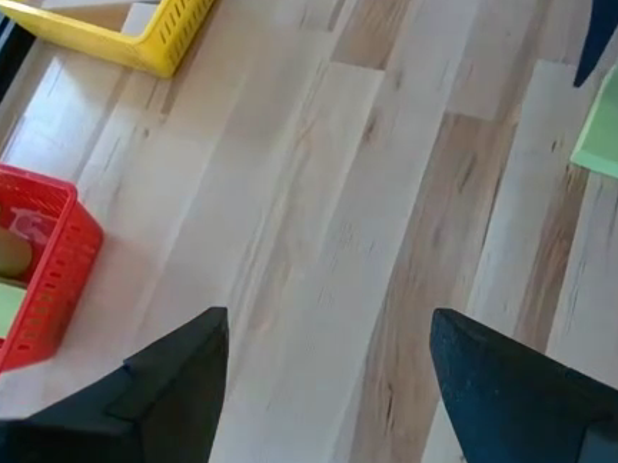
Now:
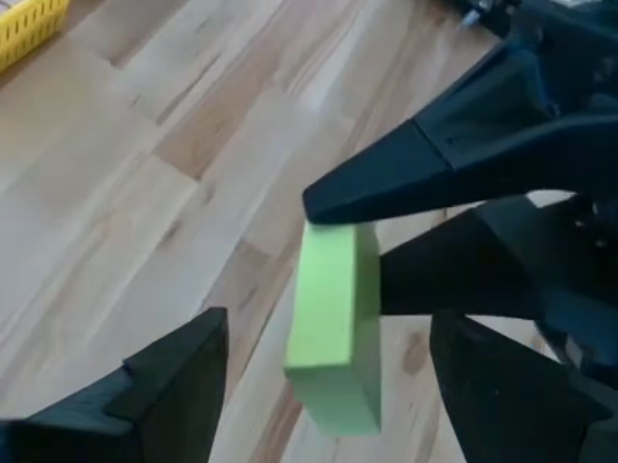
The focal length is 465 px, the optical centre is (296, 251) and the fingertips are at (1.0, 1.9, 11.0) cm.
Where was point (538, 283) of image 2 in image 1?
out of view
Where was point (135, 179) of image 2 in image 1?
[322, 90]
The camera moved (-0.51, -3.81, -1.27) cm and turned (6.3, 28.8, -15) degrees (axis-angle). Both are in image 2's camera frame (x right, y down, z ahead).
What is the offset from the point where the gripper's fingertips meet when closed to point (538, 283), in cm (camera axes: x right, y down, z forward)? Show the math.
Same point in image 1: out of view, so can't triangulate
Depth by eye: about 12.6 cm
Right of the camera = (x - centre x) * depth / focal length = (538 - 296) * 12.6 / 465 = 6.6 cm
Down from the camera = (y - centre y) * depth / focal length = (283 - 251) * 12.6 / 465 = 0.9 cm
From the fingertips = (right, down, depth) - fingertips = (6.6, 0.9, 12.6) - (1.0, 1.9, 11.0) = (5.6, -1.0, 1.6) cm
Between the fingers? no
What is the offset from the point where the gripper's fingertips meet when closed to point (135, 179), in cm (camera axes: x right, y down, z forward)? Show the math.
Same point in image 1: (322, 90)
Lens distortion: small
Without the rotation = (322, 90) rotated by (-6.3, -28.8, 15) degrees = (118, 116)
Parallax in y = 116 - 179 = -63 px
Pixels from centre = 116 - 251 = -135 px
Depth = (focal length * move down - pixels from centre * move ahead) / parallax = (465 * (-3.81) - (-135) * (-1.27)) / (-63) = (-1771.65 - 171.45) / (-63) = -1943.1 / (-63) = 30.8 cm
Right of the camera = (x - centre x) * depth / focal length = (135 - 296) * 30.8 / 465 = -10.7 cm
Down from the camera = (y - centre y) * depth / focal length = (179 - 251) * 30.8 / 465 = -4.8 cm
From the fingertips = (right, down, depth) - fingertips = (-10.7, -4.8, 30.8) - (1.0, 1.9, 11.0) = (-11.7, -6.7, 19.8) cm
Between the fingers? no
